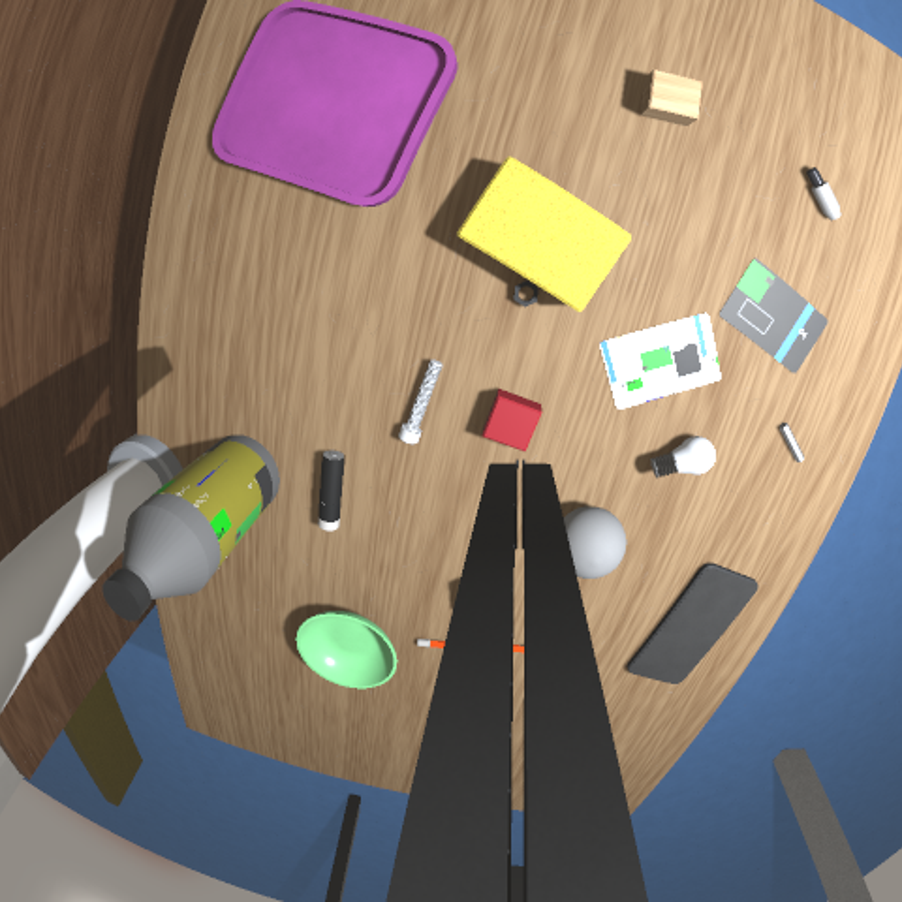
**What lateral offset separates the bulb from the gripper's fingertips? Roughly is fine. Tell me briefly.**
123 mm right, more or less.

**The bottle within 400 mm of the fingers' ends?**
yep

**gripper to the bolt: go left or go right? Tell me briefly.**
Should be left.

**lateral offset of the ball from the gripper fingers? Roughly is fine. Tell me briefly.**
Should be 52 mm right.

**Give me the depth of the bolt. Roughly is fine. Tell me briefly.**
About 366 mm.

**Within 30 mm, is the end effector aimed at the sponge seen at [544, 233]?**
yep

